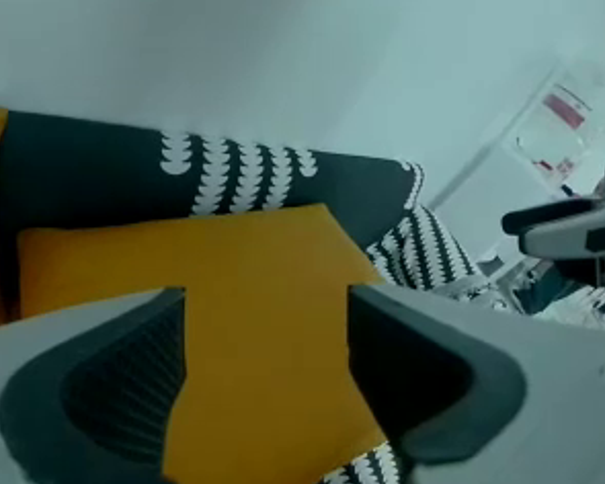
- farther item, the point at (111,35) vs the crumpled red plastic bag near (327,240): Crumpled red plastic bag not found
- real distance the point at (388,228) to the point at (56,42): 901 mm
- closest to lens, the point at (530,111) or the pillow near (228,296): The pillow near (228,296)
